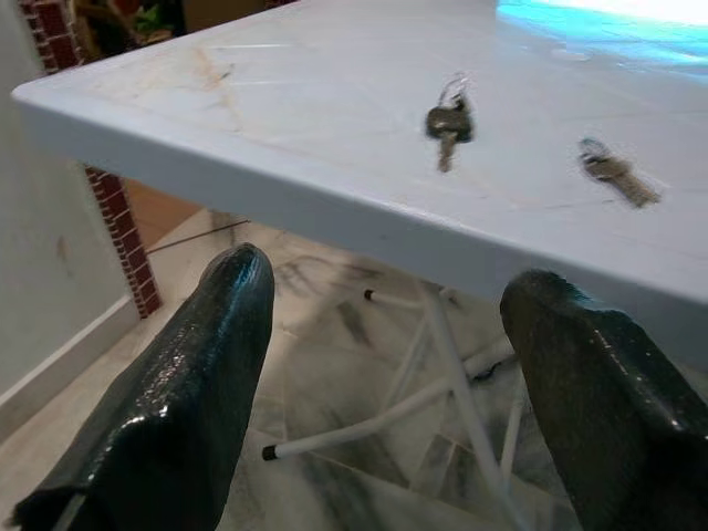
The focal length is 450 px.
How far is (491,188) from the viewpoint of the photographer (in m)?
0.250

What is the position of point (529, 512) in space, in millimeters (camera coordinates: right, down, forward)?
(318, 464, 809)

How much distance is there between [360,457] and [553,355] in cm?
86.6

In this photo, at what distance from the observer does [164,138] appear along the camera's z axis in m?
0.288

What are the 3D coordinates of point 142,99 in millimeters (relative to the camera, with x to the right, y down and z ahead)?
(-162, -122, 336)

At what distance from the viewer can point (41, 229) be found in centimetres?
81.6

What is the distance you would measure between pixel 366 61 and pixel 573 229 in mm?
284

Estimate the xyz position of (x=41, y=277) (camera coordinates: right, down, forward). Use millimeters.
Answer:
(-596, 34, 837)

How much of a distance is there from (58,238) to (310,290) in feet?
1.873

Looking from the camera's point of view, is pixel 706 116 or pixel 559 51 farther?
pixel 559 51

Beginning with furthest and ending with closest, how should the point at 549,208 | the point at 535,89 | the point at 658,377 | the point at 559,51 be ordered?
the point at 559,51, the point at 535,89, the point at 549,208, the point at 658,377

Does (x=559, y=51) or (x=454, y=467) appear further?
(x=454, y=467)

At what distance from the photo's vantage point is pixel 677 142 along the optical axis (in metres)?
0.300

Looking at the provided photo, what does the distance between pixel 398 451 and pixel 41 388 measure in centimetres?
72.6

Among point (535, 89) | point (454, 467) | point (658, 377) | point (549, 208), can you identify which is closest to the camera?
point (658, 377)

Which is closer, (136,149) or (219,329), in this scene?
(219,329)

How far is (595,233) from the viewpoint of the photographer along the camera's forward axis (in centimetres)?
21.8

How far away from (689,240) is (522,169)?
0.301 ft

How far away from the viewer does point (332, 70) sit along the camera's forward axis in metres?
0.400

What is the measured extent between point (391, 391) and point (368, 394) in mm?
48

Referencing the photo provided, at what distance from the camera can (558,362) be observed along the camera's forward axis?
3.09 inches

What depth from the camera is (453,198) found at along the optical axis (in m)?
0.242

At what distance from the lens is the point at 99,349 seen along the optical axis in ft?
3.216
